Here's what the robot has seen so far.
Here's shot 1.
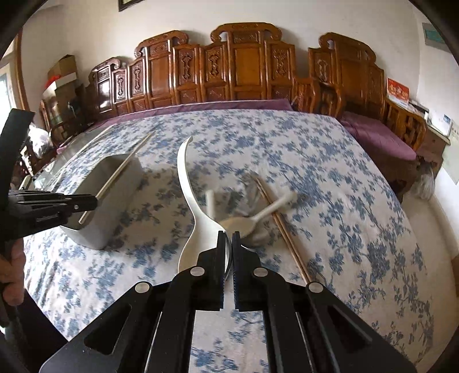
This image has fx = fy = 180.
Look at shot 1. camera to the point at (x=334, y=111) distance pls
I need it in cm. 65.1
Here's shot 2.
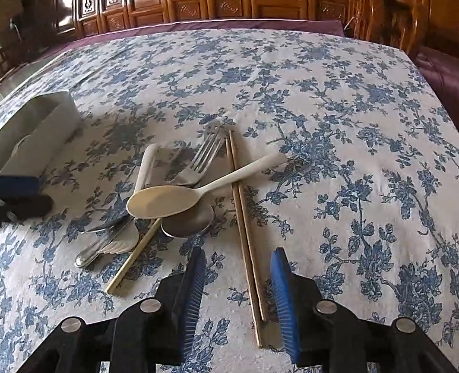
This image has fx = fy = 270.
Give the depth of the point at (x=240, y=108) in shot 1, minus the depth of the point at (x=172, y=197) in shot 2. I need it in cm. 76.5
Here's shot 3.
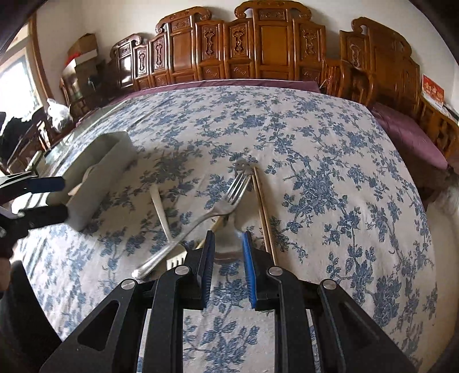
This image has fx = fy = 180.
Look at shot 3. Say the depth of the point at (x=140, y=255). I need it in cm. 18.0
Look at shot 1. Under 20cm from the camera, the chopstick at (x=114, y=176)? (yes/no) No
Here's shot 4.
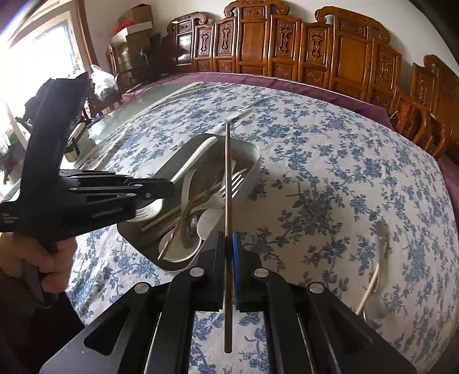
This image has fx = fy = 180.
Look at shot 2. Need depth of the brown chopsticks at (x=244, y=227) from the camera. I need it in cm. 21.0
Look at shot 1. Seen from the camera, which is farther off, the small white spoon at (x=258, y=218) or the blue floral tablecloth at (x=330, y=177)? blue floral tablecloth
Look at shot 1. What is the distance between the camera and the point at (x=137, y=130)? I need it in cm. 58.3
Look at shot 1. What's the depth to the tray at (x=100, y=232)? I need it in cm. 21.5
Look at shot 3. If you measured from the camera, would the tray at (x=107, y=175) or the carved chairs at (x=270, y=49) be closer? tray
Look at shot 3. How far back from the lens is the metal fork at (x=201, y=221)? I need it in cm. 20.4
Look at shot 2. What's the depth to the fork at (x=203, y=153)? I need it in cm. 27.5
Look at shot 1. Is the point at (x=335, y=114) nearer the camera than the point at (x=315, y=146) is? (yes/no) No
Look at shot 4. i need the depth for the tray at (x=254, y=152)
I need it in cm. 25.0
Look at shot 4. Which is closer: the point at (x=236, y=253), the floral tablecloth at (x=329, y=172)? point at (x=236, y=253)
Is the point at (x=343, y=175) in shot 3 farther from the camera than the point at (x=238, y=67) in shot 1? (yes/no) No
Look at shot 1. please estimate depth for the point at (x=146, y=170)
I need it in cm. 37.3
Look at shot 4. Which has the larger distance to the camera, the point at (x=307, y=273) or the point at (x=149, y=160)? point at (x=149, y=160)
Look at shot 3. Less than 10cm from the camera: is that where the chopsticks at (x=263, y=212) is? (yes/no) No
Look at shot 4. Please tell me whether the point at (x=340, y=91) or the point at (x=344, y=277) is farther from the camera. point at (x=340, y=91)
